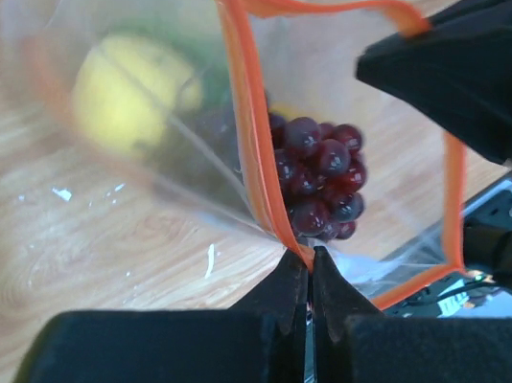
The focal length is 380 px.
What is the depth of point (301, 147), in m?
0.173
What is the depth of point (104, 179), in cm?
31.5
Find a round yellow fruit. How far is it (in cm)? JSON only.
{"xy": [134, 80], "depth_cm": 31.5}
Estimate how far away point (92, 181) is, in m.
0.312
